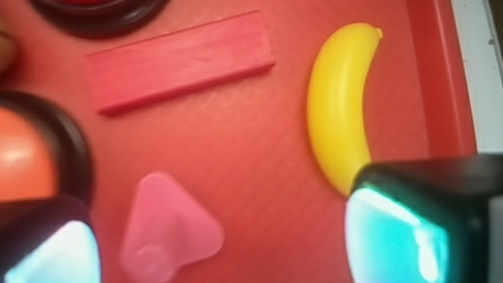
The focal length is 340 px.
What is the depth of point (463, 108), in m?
0.171
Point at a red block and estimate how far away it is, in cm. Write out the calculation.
Pixel: (180, 62)
Edge pixels: (90, 87), (268, 39)
Apparent size = sqrt((268 - 90)**2 + (87 - 39)**2) = 184 px
Physical size ~ 9.1 cm
Depth = focal length * physical size / apparent size = 340 * 9.1 / 184 = 16.8 cm
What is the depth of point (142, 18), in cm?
17.5
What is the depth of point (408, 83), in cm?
18.9
